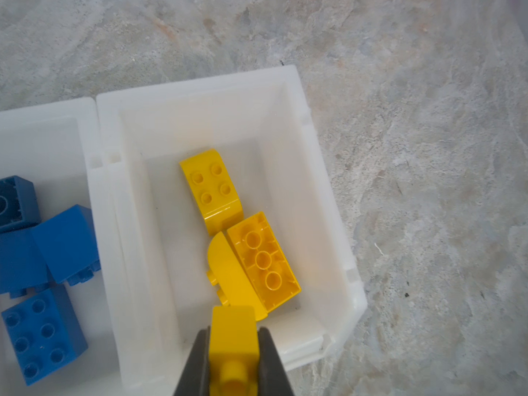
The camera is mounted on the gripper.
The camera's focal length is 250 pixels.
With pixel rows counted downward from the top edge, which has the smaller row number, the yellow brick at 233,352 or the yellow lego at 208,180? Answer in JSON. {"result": "the yellow lego"}
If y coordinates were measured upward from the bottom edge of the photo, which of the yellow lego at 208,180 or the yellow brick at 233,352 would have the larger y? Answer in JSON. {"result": "the yellow lego"}
